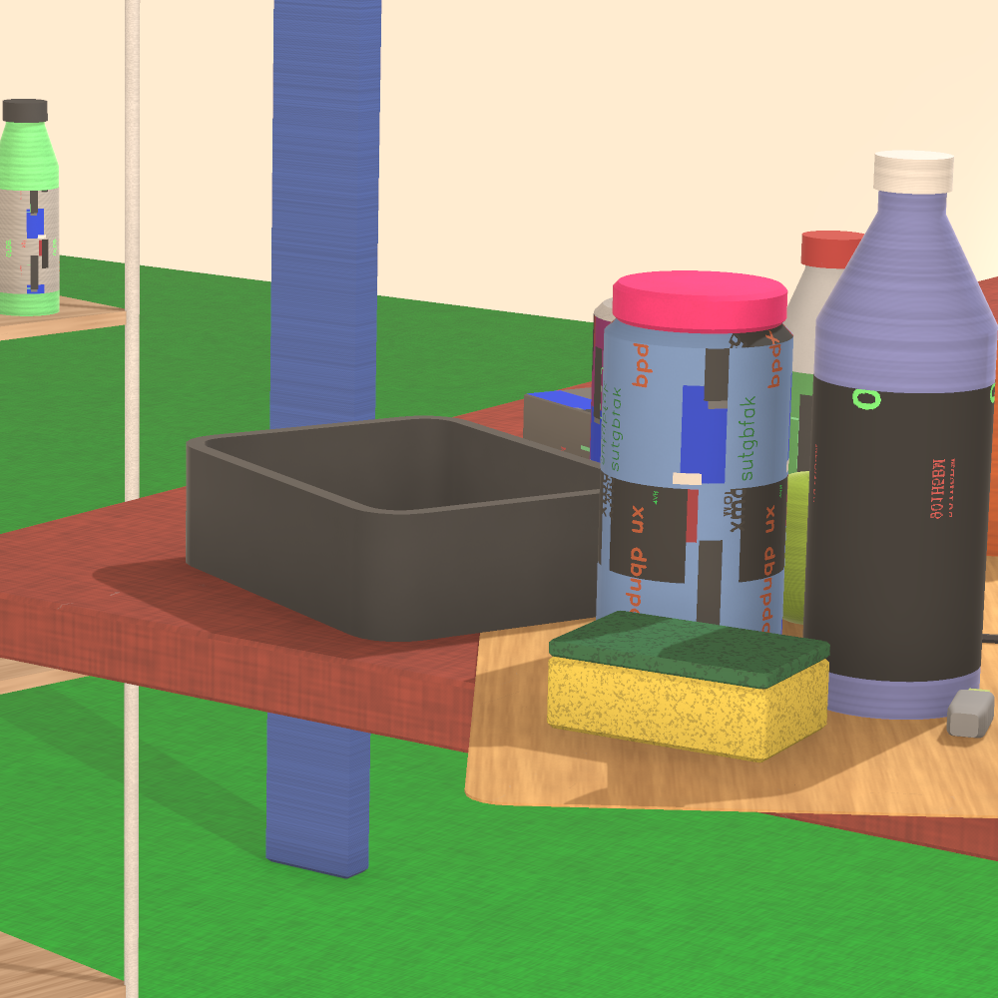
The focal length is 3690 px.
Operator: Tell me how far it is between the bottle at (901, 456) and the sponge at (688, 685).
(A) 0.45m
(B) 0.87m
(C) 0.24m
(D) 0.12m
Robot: D
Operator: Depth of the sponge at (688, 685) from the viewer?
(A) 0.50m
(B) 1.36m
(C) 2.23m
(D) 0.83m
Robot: B
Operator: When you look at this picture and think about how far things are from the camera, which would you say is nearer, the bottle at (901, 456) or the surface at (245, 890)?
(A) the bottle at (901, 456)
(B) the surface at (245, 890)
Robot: A
